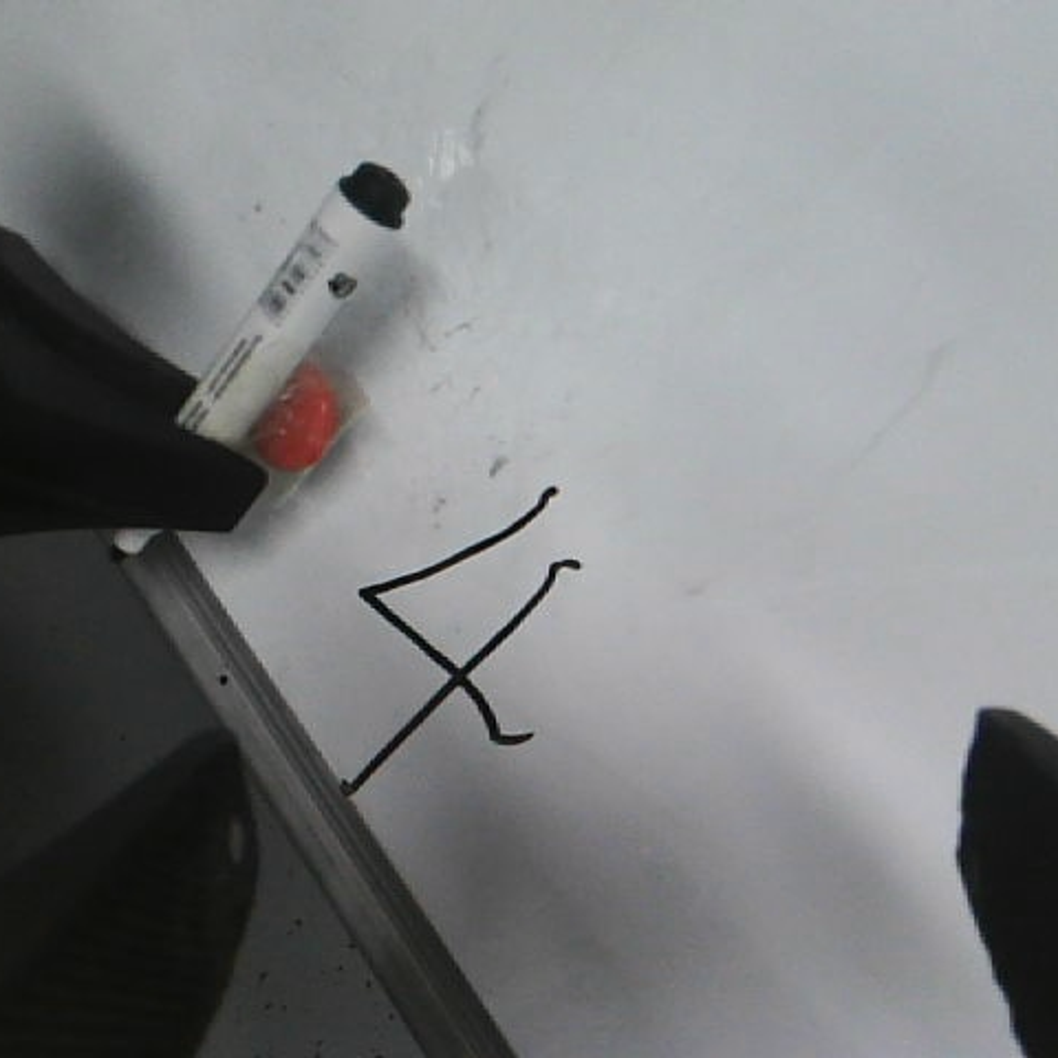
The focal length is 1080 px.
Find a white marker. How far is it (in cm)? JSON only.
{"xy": [322, 270], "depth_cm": 24.0}
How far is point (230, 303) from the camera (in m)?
0.30
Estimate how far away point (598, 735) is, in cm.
25.7
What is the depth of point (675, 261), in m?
0.25
